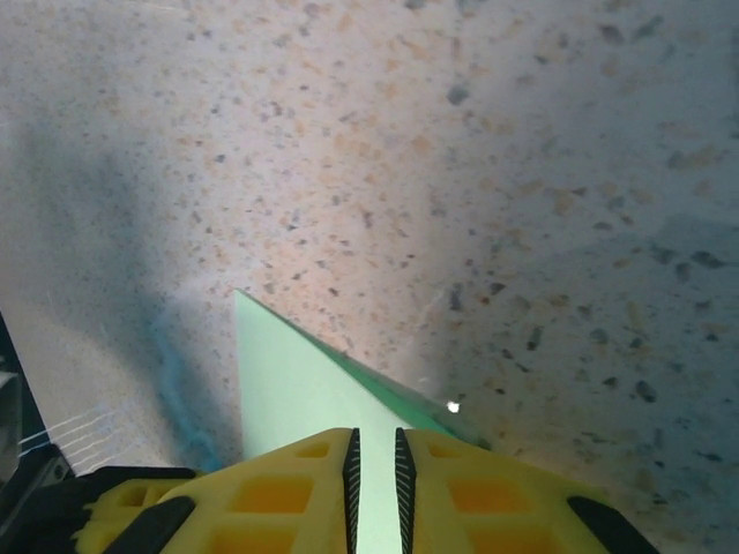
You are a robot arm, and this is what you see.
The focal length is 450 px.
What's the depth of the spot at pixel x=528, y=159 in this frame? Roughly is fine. 3 inches
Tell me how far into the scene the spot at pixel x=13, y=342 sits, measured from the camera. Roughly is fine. 23 inches
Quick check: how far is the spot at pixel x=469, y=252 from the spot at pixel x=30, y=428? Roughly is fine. 32 inches
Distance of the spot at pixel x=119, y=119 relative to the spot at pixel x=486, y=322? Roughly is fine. 6 inches
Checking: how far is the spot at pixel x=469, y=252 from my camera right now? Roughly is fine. 3 inches
